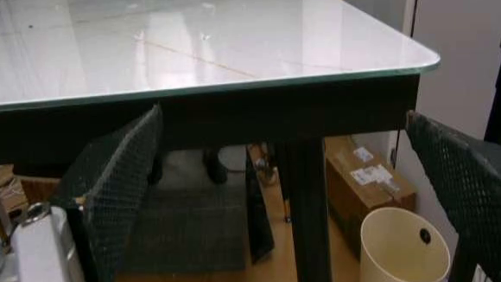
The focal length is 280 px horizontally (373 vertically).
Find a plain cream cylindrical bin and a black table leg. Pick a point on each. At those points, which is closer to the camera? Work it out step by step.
Plain cream cylindrical bin: pixel (404, 252), depth ≈ 86.0 cm
Black table leg: pixel (301, 159), depth ≈ 31.3 cm
Depths: 31.3 < 86.0
Closer: black table leg
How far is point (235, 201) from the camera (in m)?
1.13
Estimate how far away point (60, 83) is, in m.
0.23
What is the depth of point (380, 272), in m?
0.71
